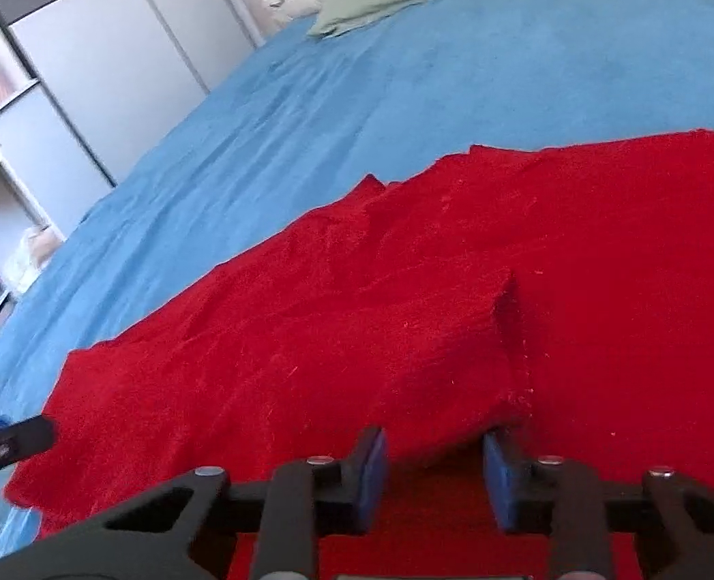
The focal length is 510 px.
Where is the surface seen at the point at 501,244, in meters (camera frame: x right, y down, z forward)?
(0.061, -0.020, 0.210)

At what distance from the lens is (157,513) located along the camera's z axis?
79mm

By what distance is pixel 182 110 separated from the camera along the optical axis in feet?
4.49

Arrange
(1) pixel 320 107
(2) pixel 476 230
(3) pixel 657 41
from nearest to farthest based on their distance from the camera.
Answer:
(2) pixel 476 230 → (3) pixel 657 41 → (1) pixel 320 107

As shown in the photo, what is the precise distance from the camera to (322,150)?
0.46 metres

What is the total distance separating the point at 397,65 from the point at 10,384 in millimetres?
581

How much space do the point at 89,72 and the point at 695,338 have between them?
52.33 inches

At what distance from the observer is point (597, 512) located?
0.227 ft

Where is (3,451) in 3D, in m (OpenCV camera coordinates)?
(-0.178, 0.073, 0.198)

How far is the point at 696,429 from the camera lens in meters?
0.11

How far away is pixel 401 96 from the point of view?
1.573 ft

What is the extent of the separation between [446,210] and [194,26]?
1.57 m

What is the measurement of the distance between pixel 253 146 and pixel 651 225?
502 millimetres

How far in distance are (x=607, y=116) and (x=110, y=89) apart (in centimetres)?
122.1

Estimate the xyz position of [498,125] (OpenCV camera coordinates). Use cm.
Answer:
(9.8, -11.9, 34.0)

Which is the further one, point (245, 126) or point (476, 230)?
point (245, 126)

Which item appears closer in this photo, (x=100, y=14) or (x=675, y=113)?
(x=675, y=113)

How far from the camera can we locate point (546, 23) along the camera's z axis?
1.538ft

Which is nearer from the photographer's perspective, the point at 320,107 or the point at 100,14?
the point at 320,107

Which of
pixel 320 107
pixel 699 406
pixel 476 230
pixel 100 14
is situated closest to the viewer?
pixel 699 406

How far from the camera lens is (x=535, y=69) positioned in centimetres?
38.8

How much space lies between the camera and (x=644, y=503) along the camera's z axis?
0.07m

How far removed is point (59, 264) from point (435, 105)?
23.09 inches
